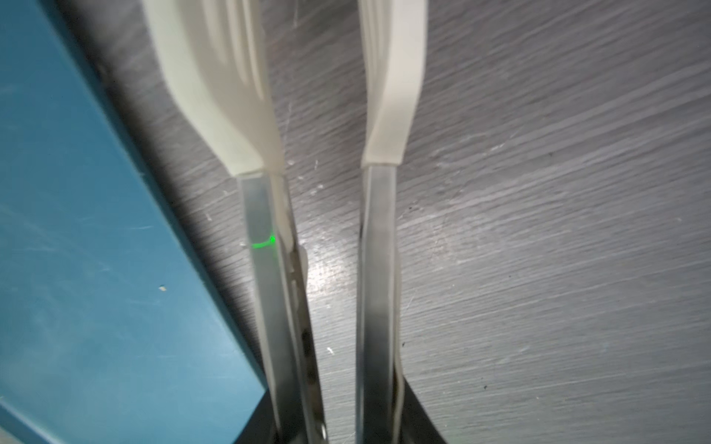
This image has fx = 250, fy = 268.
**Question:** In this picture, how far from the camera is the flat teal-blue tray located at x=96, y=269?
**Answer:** 142 millimeters

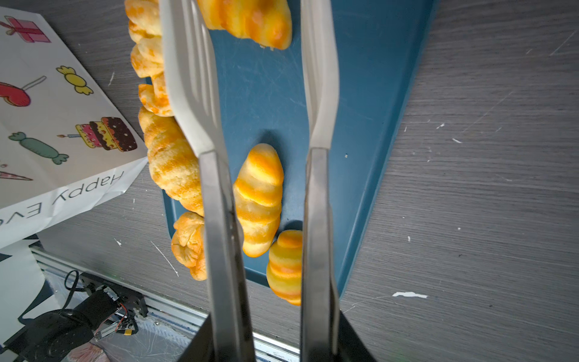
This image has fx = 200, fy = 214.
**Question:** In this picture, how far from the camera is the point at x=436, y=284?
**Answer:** 220 millimeters

